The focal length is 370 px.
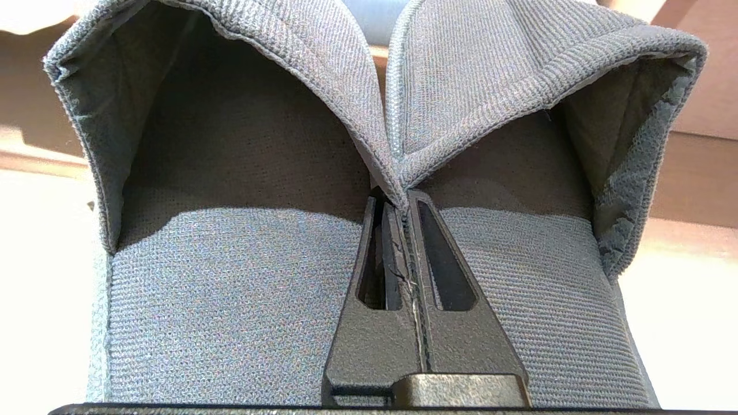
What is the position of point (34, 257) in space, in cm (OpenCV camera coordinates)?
(-69.6, 11.1, 76.4)

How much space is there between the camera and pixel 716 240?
957 millimetres

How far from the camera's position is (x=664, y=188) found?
1049 millimetres

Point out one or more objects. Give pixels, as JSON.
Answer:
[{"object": "slippers", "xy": [230, 271]}]

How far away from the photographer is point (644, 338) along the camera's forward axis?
2.560 ft

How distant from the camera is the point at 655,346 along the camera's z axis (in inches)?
30.40

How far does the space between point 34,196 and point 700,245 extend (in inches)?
64.03

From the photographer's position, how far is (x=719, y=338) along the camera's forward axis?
2.636ft

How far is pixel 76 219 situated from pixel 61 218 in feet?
0.102

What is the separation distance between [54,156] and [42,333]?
39.7cm

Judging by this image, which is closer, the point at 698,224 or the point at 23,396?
the point at 23,396

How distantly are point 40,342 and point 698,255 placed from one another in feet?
4.758

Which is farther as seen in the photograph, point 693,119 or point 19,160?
point 693,119

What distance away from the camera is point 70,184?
879mm

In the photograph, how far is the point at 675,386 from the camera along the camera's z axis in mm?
729

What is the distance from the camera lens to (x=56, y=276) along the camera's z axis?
29.23 inches

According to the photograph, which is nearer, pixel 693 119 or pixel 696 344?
pixel 696 344

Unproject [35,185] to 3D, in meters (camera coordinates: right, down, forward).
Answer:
(-0.788, -0.042, 0.868)
